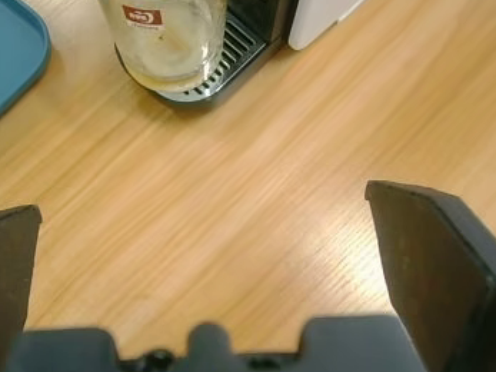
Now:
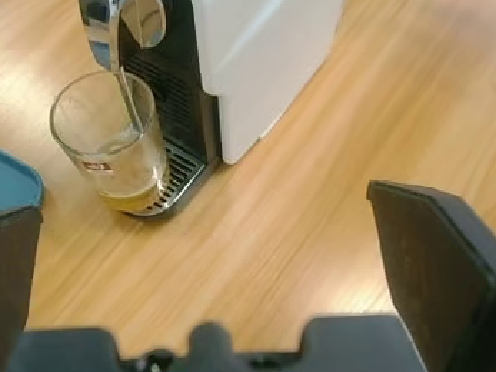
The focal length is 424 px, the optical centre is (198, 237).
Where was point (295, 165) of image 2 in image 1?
[376, 65]
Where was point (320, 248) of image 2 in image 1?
[389, 177]
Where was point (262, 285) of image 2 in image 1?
[310, 212]
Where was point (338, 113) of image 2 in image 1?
[443, 4]
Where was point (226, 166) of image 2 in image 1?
[289, 52]
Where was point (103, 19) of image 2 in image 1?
out of view
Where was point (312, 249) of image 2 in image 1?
[378, 178]
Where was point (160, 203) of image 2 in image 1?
[201, 89]
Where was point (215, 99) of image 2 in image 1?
out of view
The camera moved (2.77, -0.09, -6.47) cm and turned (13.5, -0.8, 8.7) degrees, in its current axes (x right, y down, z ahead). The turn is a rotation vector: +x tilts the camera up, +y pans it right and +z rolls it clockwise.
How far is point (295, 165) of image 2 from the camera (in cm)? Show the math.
In image 1: (376, 65)
Lens distortion: small
With the camera's turn undone = (376, 65) rotated by (-13.5, 0.8, -8.7) degrees = (351, 149)
Disparity in x = 351 - 295 = 56 px
Pixels from centre = 351 - 198 = 153 px
Depth = (focal length * move right - pixels from centre * move ahead) / disparity = (424 * 2.77 - 153 * (-6.47)) / 56 = (1174.48 - (-989.91)) / 56 = 2164.39 / 56 = 38.6 cm
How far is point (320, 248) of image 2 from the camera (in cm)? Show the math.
In image 1: (389, 177)
Lens distortion: small
With the camera's turn undone = (389, 177) rotated by (-13.5, 0.8, -8.7) degrees = (390, 248)
Disparity in x = 390 - 320 = 70 px
Pixels from centre = 390 - 198 = 192 px
Depth = (focal length * move right - pixels from centre * move ahead) / disparity = (424 * 2.77 - 192 * (-6.47)) / 70 = (1174.48 - (-1242.24)) / 70 = 2416.72 / 70 = 34.5 cm
